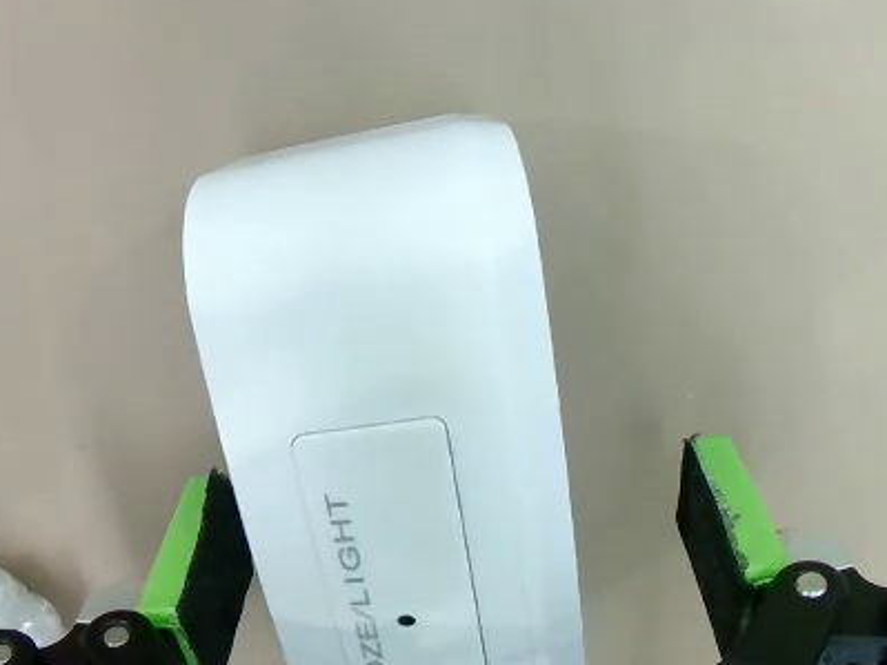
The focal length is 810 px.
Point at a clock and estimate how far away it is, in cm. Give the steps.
Pixel: (367, 283)
Edges: (227, 466), (560, 420)
Size in pixels = √((560 - 227)² + (466 - 420)²) = 336 px
Actual size ≈ 4.7 cm
Depth = focal length · actual size / size in pixels = 810 · 4.7 / 336 = 11.3 cm
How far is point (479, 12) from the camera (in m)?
0.165
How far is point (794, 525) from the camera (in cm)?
19.3
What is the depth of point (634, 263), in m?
0.177
